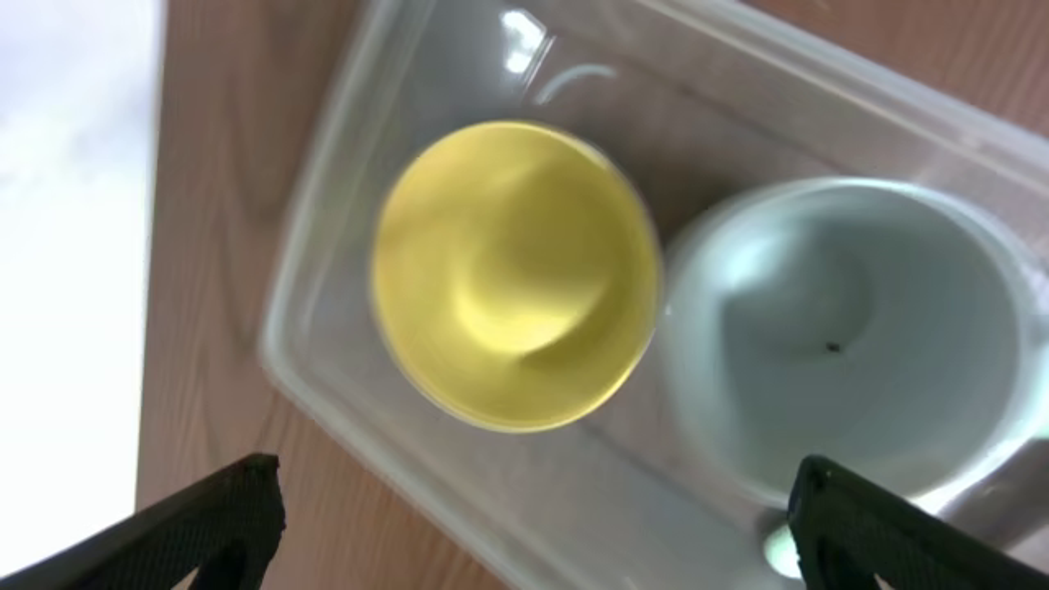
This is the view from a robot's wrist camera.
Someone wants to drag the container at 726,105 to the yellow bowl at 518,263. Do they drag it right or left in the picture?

left

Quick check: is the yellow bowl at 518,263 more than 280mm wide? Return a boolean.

False

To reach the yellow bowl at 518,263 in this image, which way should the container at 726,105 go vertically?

down

